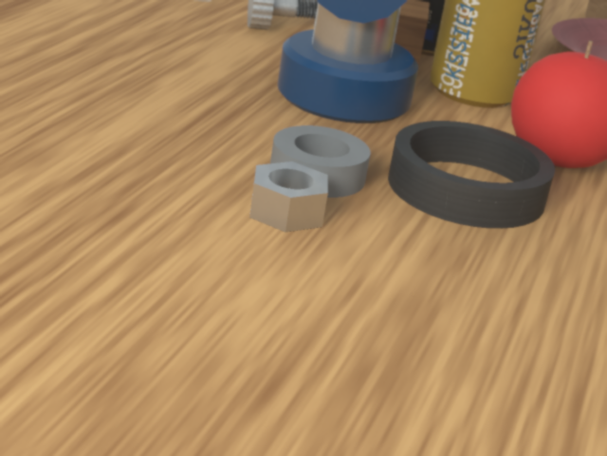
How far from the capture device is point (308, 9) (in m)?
0.852

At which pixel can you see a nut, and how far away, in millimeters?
[286,202], 562 millimeters

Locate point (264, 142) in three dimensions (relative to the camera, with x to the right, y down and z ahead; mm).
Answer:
(-24, -52, 668)

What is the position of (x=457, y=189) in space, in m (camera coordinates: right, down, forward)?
(0.084, -0.021, 0.598)

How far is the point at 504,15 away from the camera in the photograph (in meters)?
0.737

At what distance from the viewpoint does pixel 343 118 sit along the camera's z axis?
709 mm

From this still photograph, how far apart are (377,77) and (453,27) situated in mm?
90

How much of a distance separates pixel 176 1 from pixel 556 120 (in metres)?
0.364

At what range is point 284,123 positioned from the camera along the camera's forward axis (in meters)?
0.699

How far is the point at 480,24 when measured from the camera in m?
0.742

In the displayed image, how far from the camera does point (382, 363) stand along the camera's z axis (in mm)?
477

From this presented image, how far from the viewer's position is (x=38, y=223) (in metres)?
0.541

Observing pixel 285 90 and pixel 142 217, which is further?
pixel 285 90

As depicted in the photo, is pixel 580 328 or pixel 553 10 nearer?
pixel 580 328

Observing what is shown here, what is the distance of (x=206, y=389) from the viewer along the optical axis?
44.3 cm

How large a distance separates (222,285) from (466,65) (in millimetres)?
317

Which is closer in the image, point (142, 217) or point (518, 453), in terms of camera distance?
point (518, 453)

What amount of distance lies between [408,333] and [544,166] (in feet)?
0.594
